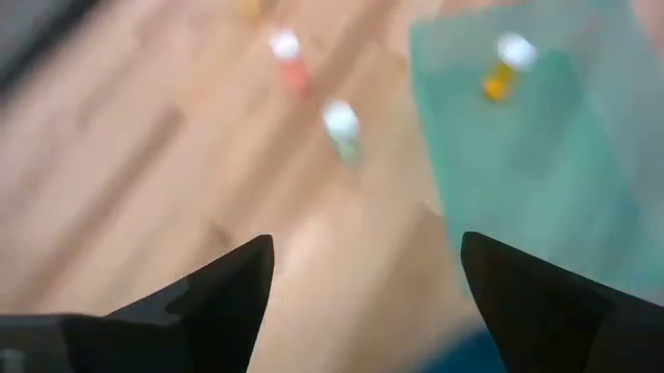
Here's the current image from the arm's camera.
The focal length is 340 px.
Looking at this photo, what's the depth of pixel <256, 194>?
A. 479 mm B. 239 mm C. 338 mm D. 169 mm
C. 338 mm
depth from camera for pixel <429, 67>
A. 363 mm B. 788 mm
A. 363 mm
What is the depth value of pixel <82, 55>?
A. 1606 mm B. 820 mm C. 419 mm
C. 419 mm
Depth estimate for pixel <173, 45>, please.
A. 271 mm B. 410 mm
B. 410 mm
